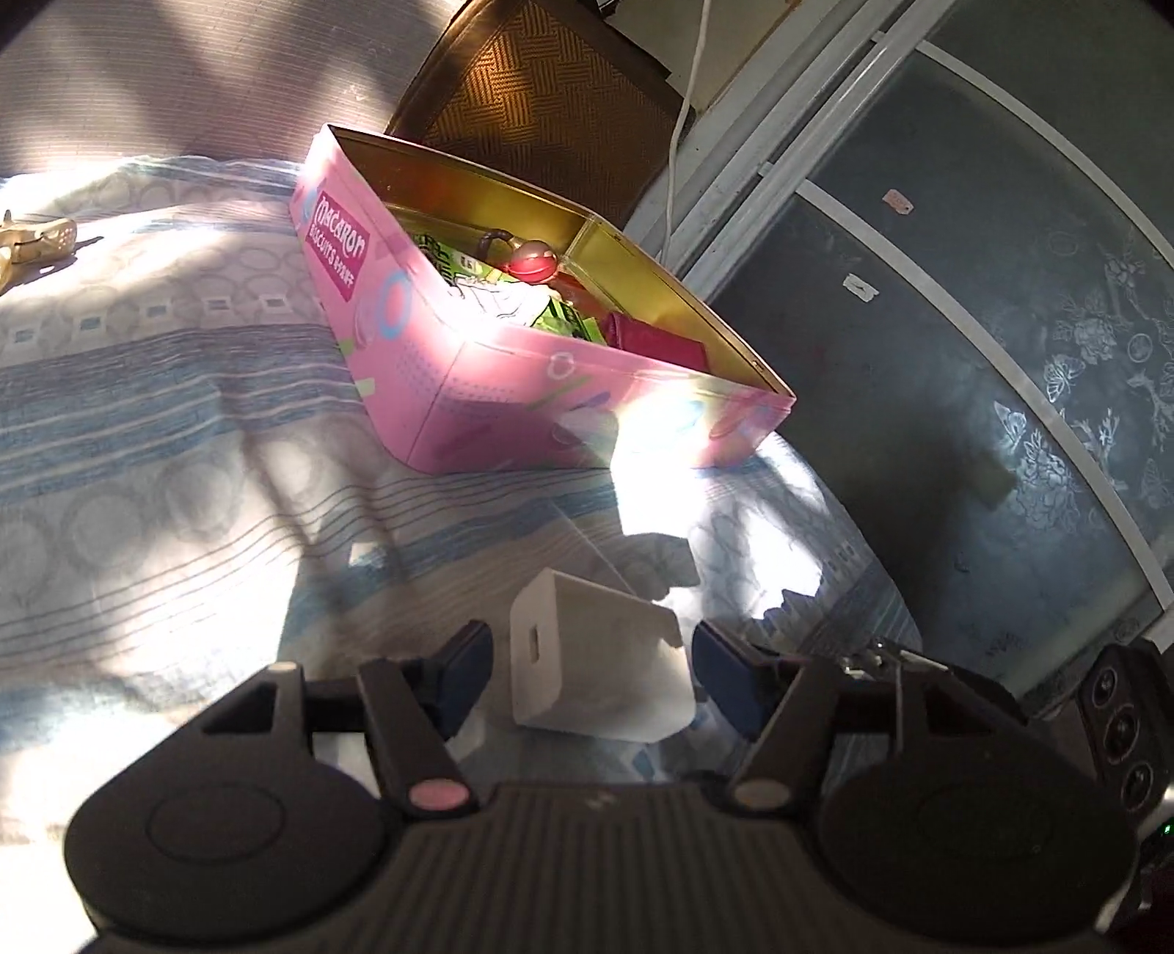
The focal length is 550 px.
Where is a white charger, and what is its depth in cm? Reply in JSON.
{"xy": [596, 657], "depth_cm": 15.4}
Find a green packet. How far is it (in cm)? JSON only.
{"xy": [560, 316], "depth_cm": 28.5}
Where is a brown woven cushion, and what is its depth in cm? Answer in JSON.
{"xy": [532, 91], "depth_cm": 38.6}
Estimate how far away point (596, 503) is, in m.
0.267
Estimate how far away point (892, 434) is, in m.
0.556
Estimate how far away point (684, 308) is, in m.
0.465
